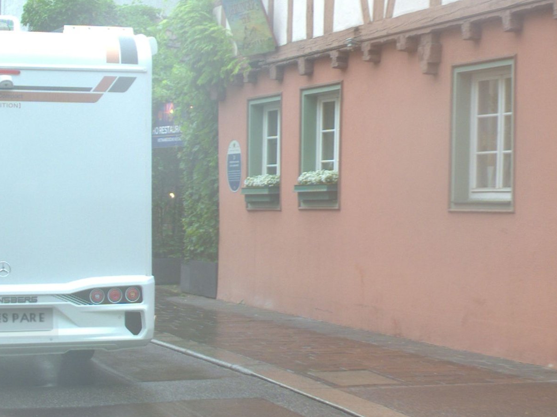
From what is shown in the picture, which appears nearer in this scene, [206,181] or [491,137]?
[491,137]

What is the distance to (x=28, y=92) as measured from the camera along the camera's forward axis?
11.2 metres

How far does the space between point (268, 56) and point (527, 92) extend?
5.33 metres

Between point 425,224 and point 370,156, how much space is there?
1.40m

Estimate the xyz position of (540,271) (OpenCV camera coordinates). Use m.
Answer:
(2.19, 0.52, 13.43)

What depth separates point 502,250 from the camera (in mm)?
13903

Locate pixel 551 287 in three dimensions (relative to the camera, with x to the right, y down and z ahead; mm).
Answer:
(2248, 650, 13224)

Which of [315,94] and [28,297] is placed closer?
[28,297]

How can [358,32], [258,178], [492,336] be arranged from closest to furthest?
[492,336] → [358,32] → [258,178]

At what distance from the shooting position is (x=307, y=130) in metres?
17.9

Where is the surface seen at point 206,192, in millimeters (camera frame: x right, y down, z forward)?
(-963, -210, 21374)

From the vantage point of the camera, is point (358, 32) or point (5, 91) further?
point (358, 32)

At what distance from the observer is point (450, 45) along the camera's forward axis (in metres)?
14.8

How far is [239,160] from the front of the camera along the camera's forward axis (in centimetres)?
2003

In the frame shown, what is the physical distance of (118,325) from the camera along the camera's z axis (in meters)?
11.4

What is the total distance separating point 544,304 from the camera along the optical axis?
1327 cm

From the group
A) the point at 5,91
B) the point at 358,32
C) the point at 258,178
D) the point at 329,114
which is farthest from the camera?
the point at 258,178

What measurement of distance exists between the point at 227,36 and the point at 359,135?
3.29 meters

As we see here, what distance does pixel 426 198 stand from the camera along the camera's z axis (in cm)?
1529

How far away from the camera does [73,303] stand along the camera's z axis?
36.9 feet

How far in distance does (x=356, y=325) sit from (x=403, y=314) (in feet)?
3.44

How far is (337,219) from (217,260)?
4.07 metres

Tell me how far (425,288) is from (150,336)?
4.47 metres
